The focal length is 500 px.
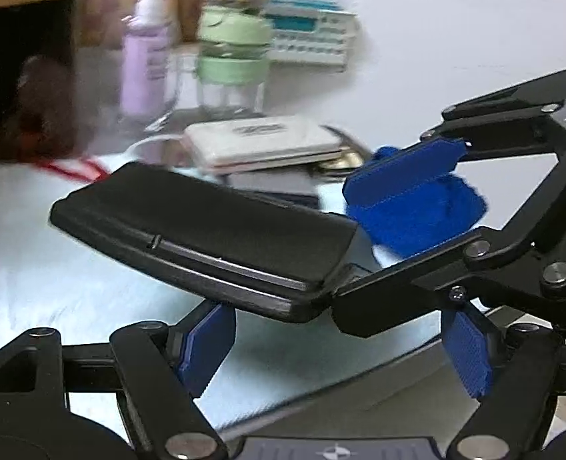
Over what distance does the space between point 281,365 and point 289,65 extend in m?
0.588

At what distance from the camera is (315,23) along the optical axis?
0.664 m

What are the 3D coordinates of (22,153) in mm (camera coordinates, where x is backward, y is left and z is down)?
(-396, 234, -62)

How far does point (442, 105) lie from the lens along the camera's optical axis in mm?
770

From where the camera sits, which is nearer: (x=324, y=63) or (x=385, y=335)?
(x=385, y=335)

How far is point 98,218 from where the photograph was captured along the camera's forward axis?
0.545ft

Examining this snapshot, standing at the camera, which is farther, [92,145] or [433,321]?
[92,145]

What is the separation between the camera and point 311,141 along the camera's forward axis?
39.6cm

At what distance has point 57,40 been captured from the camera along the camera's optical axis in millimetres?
609

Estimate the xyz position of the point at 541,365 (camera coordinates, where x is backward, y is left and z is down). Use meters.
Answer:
(-0.082, -0.048, 0.027)

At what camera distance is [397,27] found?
70.7cm

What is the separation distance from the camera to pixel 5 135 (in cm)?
39.1

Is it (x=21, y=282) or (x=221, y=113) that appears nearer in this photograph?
(x=21, y=282)

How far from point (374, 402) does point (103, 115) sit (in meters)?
0.383

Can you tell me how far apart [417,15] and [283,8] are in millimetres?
220

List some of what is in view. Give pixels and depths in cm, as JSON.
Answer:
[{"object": "black case", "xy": [211, 237], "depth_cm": 16.1}]

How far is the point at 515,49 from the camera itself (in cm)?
73.4

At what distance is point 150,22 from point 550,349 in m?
0.460
